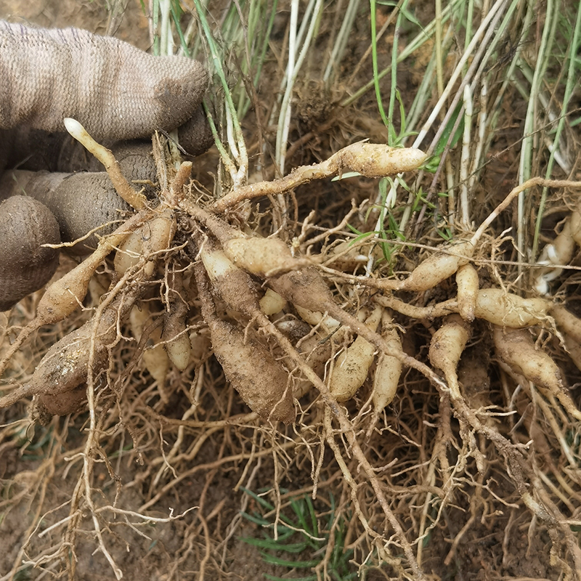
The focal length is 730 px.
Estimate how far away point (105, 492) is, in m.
0.279
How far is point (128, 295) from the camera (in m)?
0.218
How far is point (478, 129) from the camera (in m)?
0.236
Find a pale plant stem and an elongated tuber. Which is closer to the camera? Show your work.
Pale plant stem: pixel (465, 156), depth ≈ 22.9 cm
Elongated tuber: pixel (246, 362), depth ≈ 20.7 cm
Depths: 20.7 < 22.9
Closer to the camera: elongated tuber
